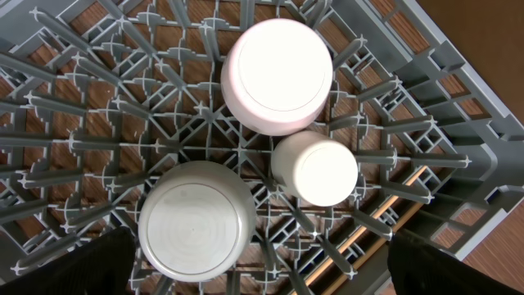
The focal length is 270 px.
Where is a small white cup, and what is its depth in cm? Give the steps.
Pixel: (313, 163)
Opposite edges: (302, 197), (328, 137)
Apparent size = sqrt((328 - 302)^2 + (197 - 137)^2) = 65 px
Physical size ≈ 5.5 cm
Distance = focal length * physical size / apparent size = 270 * 5.5 / 65 = 22.8 cm
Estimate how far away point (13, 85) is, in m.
0.301
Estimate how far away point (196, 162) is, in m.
0.274
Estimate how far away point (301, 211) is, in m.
0.319
